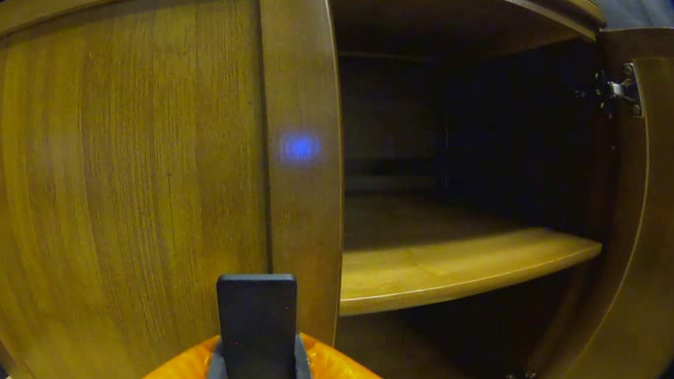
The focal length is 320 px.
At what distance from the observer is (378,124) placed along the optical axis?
51.1 cm

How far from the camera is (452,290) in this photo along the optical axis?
0.608ft

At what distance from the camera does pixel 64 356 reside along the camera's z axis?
131 millimetres

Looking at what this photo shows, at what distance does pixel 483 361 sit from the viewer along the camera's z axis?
0.377m

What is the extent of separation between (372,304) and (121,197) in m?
0.152

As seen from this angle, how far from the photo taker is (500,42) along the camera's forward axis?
29.5 centimetres

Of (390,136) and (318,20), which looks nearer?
(318,20)

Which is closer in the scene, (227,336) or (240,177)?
(227,336)

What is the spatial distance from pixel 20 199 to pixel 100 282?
75 millimetres

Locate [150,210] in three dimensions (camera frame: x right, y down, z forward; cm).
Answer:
(-8.9, 1.2, 13.3)

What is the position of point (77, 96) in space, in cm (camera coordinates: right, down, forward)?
(-12.6, -5.6, 11.2)

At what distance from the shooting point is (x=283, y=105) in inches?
5.40

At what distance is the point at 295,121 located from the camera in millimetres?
140

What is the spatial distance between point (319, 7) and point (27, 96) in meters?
0.168

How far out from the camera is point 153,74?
12.1 cm

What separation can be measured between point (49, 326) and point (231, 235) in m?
0.158

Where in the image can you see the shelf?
(446,260)

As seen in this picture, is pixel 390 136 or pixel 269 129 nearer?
pixel 269 129
